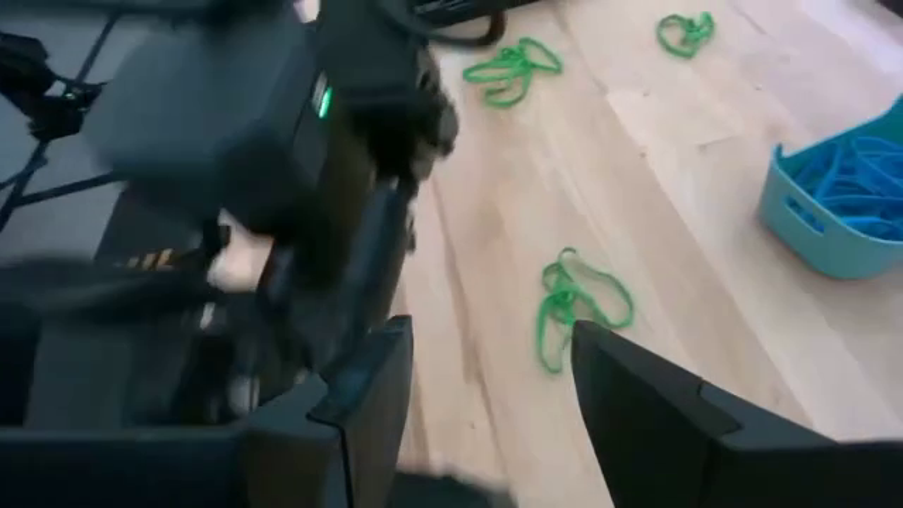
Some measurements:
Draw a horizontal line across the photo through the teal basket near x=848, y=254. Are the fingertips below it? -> yes
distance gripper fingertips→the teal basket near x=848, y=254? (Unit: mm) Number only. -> 303
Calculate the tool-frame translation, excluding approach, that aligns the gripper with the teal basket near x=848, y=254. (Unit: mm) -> right: 242, then down: 45
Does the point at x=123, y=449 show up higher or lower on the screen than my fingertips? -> lower
